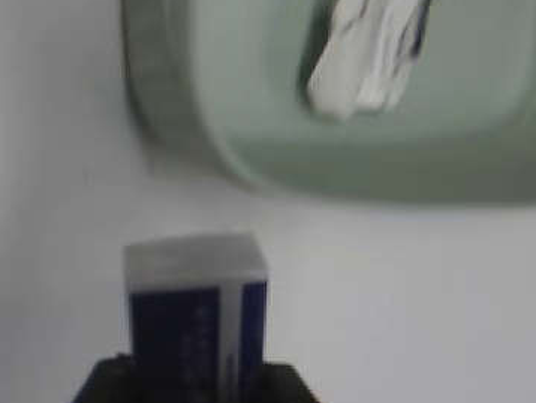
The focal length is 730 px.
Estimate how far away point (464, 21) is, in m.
0.295
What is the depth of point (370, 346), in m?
0.302
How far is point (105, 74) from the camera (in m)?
0.248
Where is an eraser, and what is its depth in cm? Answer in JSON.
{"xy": [193, 337], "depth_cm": 10.5}
